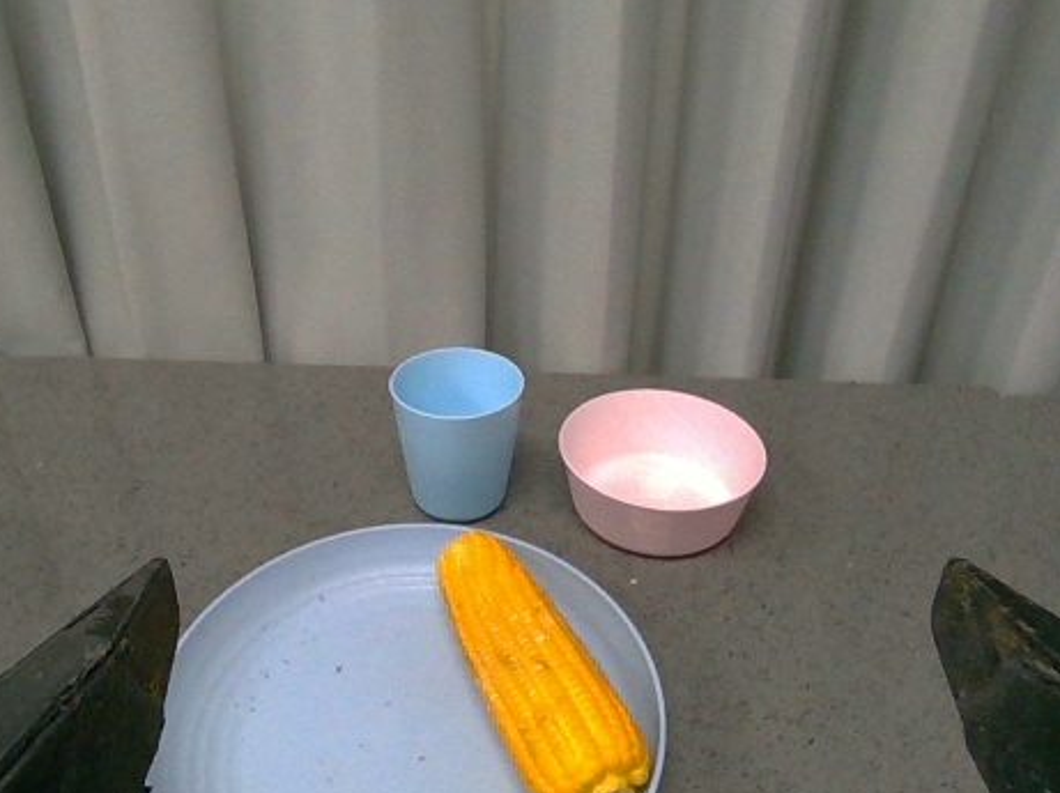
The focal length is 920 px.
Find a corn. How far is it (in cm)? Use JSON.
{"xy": [571, 734], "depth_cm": 36.1}
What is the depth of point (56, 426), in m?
0.644
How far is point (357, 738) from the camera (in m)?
0.412
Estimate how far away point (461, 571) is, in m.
0.450
